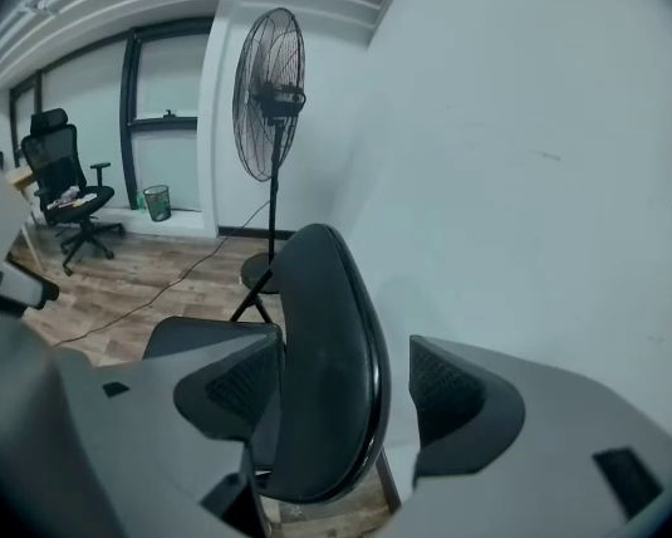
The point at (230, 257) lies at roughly 133.3 cm from the camera.
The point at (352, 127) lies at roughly 104.9 cm from the camera.
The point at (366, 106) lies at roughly 81.8 cm from the camera.
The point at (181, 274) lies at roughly 109.3 cm from the camera.
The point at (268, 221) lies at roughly 150.2 cm from the camera.
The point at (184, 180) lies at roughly 133.1 cm from the camera.
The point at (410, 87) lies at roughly 45.1 cm from the camera.
